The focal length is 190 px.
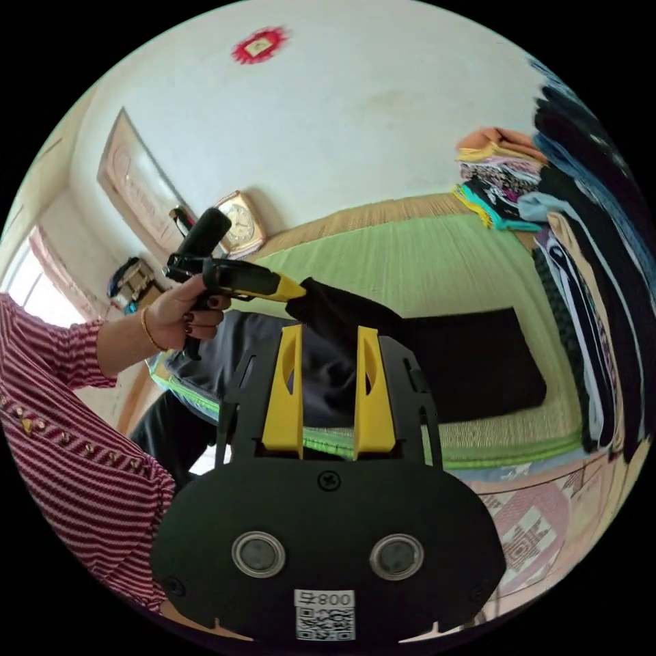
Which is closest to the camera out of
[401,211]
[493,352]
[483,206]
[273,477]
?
[273,477]

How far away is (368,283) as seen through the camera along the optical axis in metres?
0.503

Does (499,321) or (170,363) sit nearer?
(499,321)

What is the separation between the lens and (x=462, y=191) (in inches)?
22.99

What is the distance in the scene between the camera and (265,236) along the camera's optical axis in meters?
1.068

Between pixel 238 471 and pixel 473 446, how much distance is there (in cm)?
31.1

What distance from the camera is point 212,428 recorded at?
602 mm

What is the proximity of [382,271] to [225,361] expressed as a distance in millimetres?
510

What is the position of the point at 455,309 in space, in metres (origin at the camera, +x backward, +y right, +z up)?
(-0.357, 0.262, 0.049)

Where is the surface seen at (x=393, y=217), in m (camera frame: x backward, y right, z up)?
(-0.680, 0.251, 0.466)

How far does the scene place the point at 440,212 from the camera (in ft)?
1.942

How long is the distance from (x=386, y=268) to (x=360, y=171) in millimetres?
612

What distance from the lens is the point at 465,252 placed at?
0.435m

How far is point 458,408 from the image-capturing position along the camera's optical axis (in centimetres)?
24.5

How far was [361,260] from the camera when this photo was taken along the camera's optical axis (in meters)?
0.580

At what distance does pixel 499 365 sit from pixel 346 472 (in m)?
0.341

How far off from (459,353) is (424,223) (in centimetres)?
53.0

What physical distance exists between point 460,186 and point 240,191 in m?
1.156

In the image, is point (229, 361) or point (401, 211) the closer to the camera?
point (229, 361)

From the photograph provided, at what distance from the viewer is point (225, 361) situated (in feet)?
1.611

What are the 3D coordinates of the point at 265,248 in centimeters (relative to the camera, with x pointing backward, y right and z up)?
(-101.3, -38.3, 48.4)

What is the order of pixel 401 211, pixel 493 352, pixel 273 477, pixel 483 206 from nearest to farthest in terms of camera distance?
pixel 273 477, pixel 493 352, pixel 483 206, pixel 401 211

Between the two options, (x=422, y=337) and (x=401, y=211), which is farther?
(x=401, y=211)
